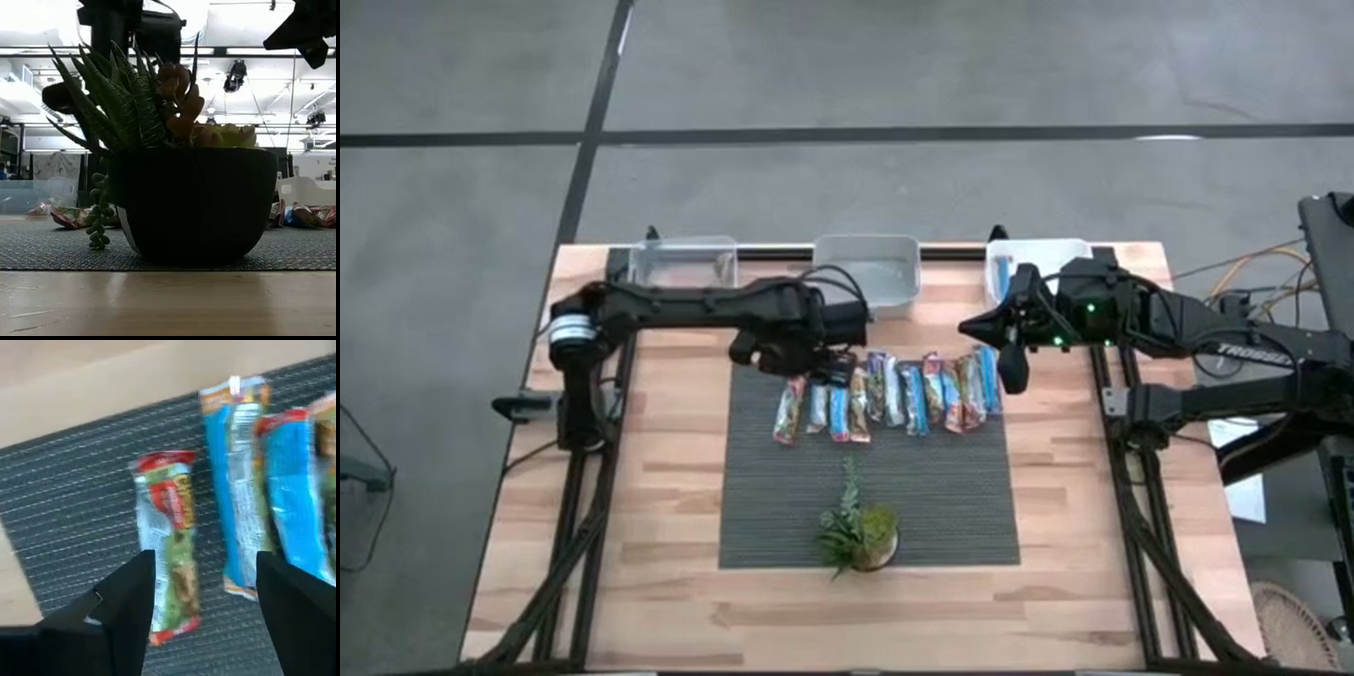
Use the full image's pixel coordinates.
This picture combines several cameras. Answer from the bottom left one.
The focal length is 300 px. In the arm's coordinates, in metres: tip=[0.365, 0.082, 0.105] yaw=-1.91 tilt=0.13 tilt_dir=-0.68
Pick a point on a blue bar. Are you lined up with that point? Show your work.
Blue bar: pixel (236, 488)
Going straight down, the gripper lands at: (190, 514)
Error right in the image ~ 0.026 m
Error up in the image ~ 0.016 m
Image right, in the arm's axes = (cos(yaw), sin(yaw)) = (cos(-1.91), sin(-1.91)) = (-0.333, -0.943)
Image up, in the arm's axes = (-sin(yaw), cos(yaw)) = (0.943, -0.333)
Move = error right * image right + error up * image up = 0.026 * (-0.333, -0.943) + 0.016 * (0.943, -0.333) = (0.006, -0.030) m
Goal = tip + move = (0.365, 0.082) + (0.006, -0.030) = (0.371, 0.052) m
Length of the move = sqrt(0.006**2 + (-0.030)**2) = 0.031 m
Lined up (within 0.02 m)? 0.031 >= 0.02, so no
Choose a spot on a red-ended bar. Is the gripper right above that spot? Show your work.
Red-ended bar: pixel (168, 542)
Going straight down, the gripper lands at: (190, 514)
Error right in the image ~ -0.014 m
Error up in the image ~ -0.019 m
Image right, in the arm's axes = (cos(yaw), sin(yaw)) = (cos(-1.91), sin(-1.91)) = (-0.333, -0.943)
Image up, in the arm's axes = (-sin(yaw), cos(yaw)) = (0.943, -0.333)
Move = error right * image right + error up * image up = -0.014 * (-0.333, -0.943) + (-0.019) * (0.943, -0.333) = (-0.013, 0.020) m
Goal = tip + move = (0.365, 0.082) + (-0.013, 0.020) = (0.352, 0.102) m
Length of the move = sqrt((-0.013)**2 + 0.020**2) = 0.024 m
Lined up (within 0.02 m)? 0.024 >= 0.02, so no
